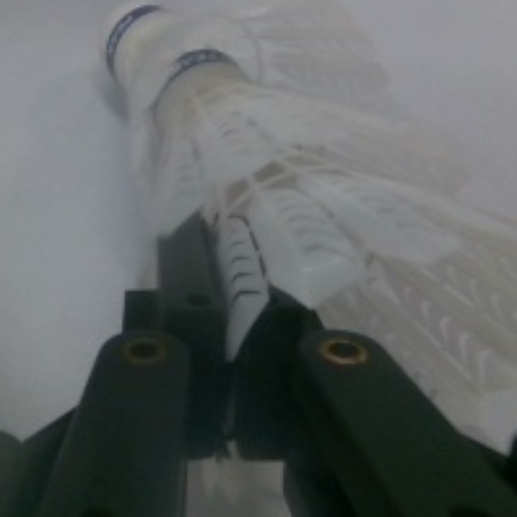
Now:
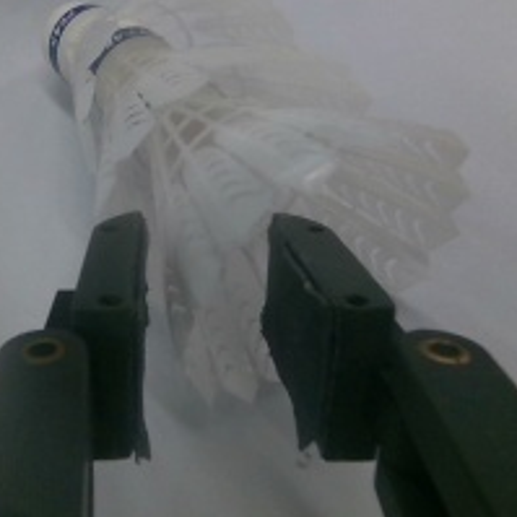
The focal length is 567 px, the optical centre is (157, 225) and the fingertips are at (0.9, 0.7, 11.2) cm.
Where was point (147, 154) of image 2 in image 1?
[209, 191]
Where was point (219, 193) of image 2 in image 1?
[291, 236]
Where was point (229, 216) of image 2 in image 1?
[300, 264]
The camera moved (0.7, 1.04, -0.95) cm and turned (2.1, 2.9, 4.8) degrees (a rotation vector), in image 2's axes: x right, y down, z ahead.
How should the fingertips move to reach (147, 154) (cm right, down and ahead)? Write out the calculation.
In image 1: (209, 191)
Lens distortion: small
Corrected for the turn = (209, 191) rotated by (-2.1, -2.9, -4.8) degrees = (178, 209)
Shift in y = 209 - 154 = 55 px
Pixels from centre = 209 - 225 = -16 px
Depth = (focal length * move down - pixels from centre * move ahead) / shift = (567 * 1.04 - (-16) * (-0.95)) / 55 = (589.68 - 15.2) / 55 = 574.48 / 55 = 10.4 cm
Right of the camera = (x - centre x) * depth / focal length = (147 - 157) * 10.4 / 567 = -0.2 cm
Down from the camera = (y - centre y) * depth / focal length = (154 - 225) * 10.4 / 567 = -1.3 cm
From the fingertips = (right, down, depth) - fingertips = (-0.2, -1.3, 10.4) - (0.9, 0.7, 11.2) = (-1.1, -2.0, -0.8) cm
Between the fingers? no
